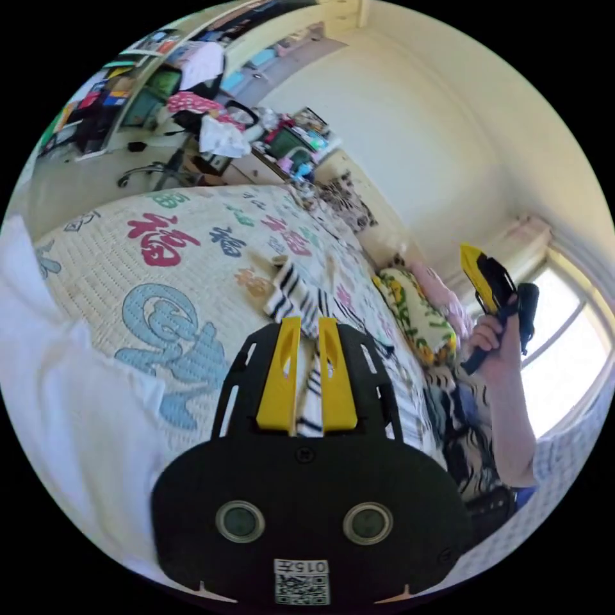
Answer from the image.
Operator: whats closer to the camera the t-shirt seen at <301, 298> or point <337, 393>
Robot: point <337, 393>
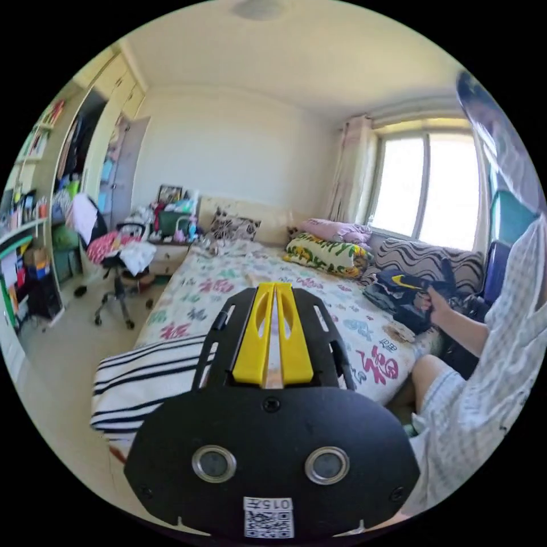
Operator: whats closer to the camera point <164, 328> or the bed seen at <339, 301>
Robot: point <164, 328>
